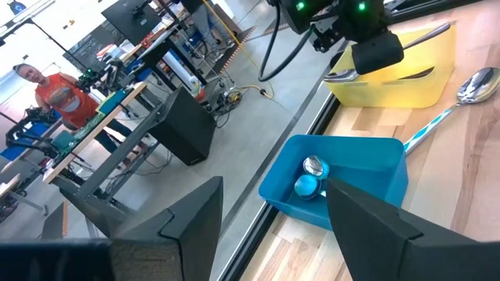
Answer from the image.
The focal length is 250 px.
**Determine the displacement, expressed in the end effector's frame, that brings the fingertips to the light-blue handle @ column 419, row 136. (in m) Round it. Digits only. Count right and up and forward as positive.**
(+0.23, -0.06, +0.24)

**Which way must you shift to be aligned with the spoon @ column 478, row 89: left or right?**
right

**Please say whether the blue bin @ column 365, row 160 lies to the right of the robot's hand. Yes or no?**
Yes

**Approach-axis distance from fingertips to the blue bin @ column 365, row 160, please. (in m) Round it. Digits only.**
0.24

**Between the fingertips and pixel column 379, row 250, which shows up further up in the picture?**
The fingertips

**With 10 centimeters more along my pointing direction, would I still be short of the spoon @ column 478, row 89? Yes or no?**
Yes

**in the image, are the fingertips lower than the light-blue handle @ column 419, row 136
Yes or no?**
Yes

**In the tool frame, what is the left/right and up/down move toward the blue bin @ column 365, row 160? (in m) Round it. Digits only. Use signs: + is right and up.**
(+0.15, -0.09)

